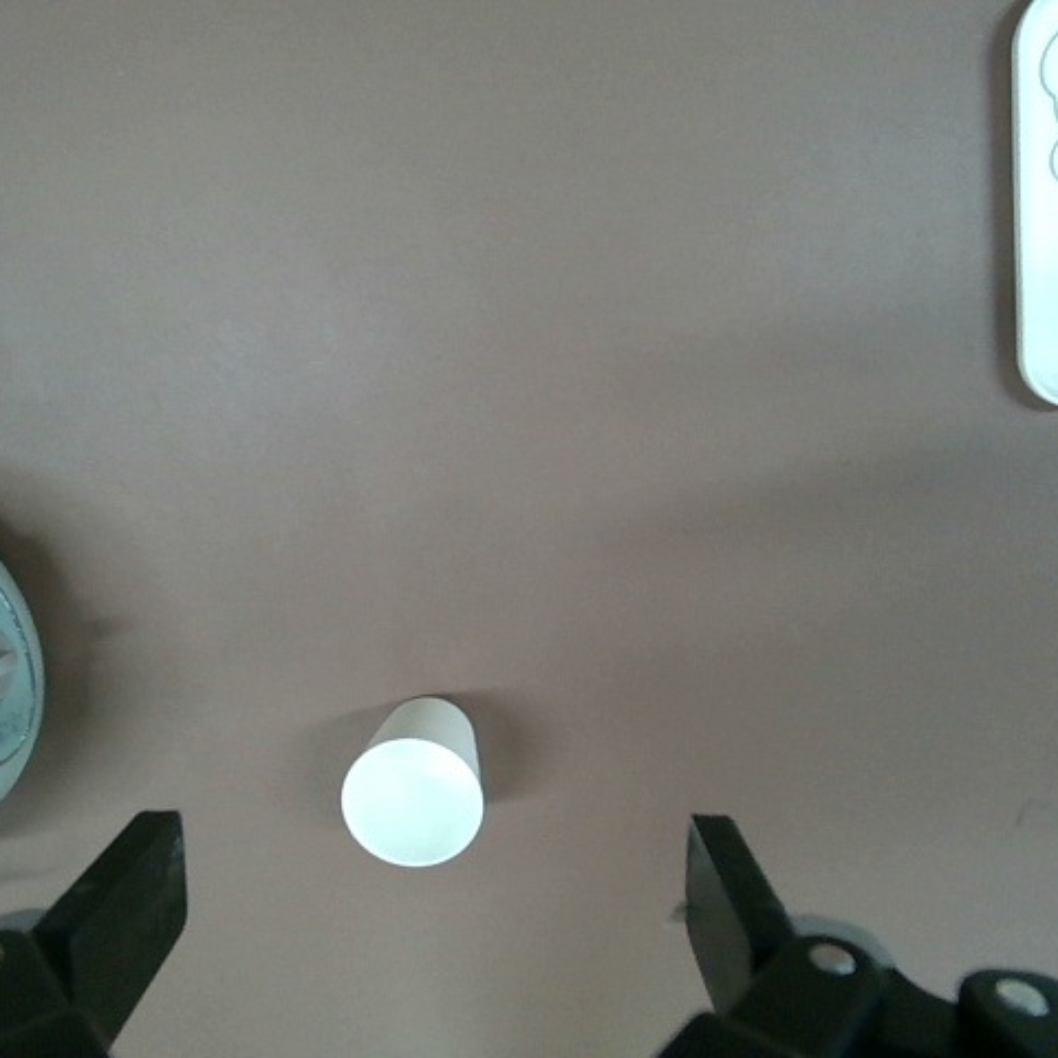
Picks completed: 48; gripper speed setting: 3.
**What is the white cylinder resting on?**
It is resting on a plain brownish-grey surface.

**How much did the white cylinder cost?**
Can't tell from a photo.

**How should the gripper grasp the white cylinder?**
Gently, by its sides.

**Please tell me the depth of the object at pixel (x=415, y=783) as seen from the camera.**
0.454 m

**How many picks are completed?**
48 picks have been completed.

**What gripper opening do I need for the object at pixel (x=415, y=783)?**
0.072 m

